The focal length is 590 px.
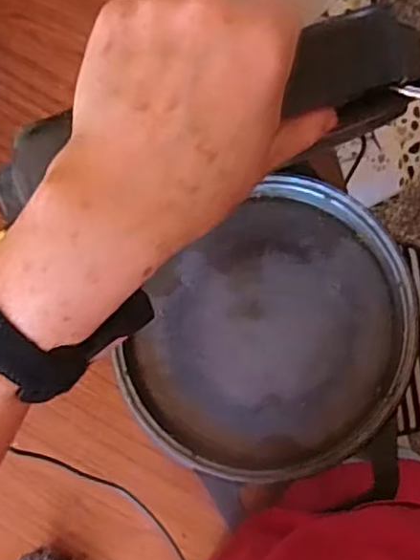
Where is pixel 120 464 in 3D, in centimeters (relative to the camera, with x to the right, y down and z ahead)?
(-11.4, 23.6, 71.4)

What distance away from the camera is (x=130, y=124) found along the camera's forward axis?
25.3 cm

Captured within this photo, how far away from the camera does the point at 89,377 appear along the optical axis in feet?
2.376

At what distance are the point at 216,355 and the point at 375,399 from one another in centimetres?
18.8

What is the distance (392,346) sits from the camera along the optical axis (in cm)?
65.9

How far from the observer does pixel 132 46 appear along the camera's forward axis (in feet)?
0.868

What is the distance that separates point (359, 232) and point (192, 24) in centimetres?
45.8

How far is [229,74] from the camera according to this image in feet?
0.830

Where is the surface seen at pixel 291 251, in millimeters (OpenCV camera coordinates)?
(92, -23, 693)

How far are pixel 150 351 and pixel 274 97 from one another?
460 mm

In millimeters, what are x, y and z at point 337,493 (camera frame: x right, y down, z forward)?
(168, 284, 735)

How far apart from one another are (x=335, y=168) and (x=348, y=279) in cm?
15.6

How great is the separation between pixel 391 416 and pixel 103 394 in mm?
345

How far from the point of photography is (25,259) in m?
0.248

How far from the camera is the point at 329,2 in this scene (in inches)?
43.72

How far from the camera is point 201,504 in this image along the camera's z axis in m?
0.704

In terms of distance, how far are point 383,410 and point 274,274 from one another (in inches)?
7.72

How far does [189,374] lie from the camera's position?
0.686 metres
